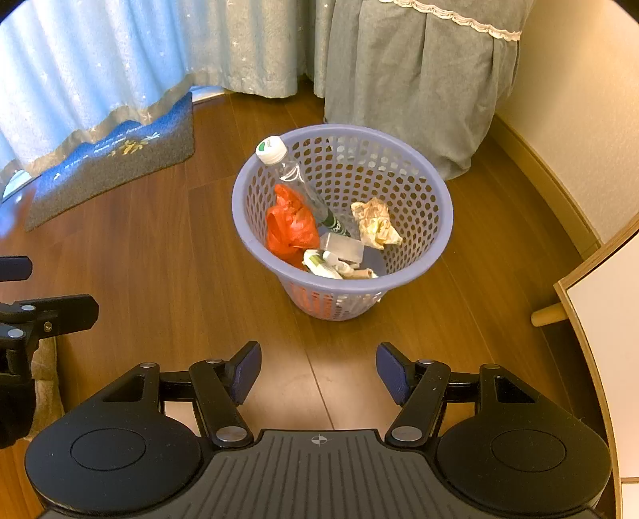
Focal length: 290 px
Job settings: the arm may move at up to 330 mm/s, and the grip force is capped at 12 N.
How much distance separates the camera from the point at (550, 315)? Report lengths in inches.
=> ~15.6 inches
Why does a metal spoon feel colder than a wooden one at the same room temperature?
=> Metal conducts heat away from your hand faster than wood does.
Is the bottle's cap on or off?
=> On
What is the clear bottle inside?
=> A purple plastic basket
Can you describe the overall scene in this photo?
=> A dark gripper is held above a brown wooden floor, facing a light purple perforated basket with some discarded items in it. Behind it are pale curtains, a grey fabric cover and a mat, with part of a white and wood-edged piece of furniture on the right.
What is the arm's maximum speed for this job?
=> 330 mm/s
